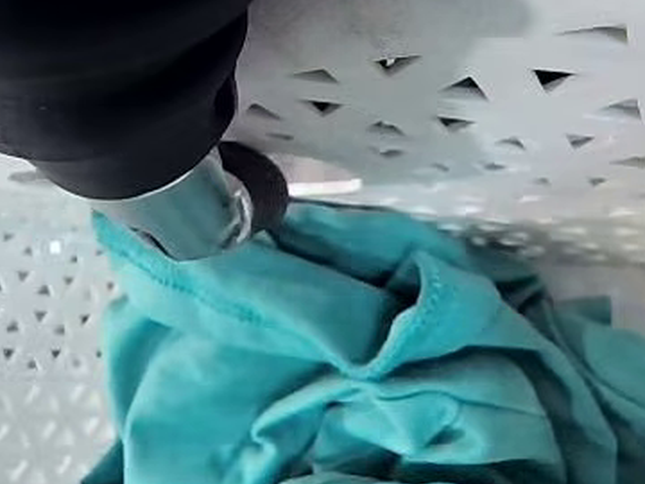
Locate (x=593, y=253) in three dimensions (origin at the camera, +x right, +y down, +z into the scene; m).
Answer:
(0.091, 0.004, 0.176)

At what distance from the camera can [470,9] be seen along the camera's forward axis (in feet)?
0.19

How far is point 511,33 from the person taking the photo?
2.39 inches

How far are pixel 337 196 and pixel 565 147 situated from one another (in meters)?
0.06

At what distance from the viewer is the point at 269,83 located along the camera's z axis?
0.278 feet

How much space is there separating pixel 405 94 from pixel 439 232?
73 millimetres

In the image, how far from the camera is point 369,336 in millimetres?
131

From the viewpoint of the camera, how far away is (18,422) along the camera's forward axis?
21.3 centimetres

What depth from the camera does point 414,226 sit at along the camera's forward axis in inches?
5.67

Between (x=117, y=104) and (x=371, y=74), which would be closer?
(x=117, y=104)

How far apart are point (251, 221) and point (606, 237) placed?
0.11 m

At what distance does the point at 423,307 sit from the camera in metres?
0.12

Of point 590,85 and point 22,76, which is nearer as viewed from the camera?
point 22,76

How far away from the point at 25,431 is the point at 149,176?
0.18 m

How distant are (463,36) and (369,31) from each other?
0.01 metres

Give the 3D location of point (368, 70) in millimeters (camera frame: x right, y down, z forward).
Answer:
(7, -25, 77)

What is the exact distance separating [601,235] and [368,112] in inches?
3.90

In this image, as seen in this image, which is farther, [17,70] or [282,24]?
[282,24]

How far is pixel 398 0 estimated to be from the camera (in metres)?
0.06

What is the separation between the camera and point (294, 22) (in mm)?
69

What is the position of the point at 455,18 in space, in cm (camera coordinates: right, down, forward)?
(1.5, -2.6, 6.0)
